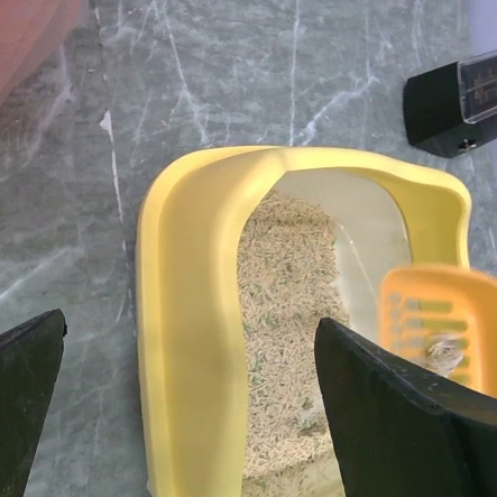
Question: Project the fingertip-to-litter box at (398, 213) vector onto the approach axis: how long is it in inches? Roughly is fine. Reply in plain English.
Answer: Roughly 8 inches.

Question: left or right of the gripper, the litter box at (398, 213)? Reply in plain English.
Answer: The litter box at (398, 213)? right.

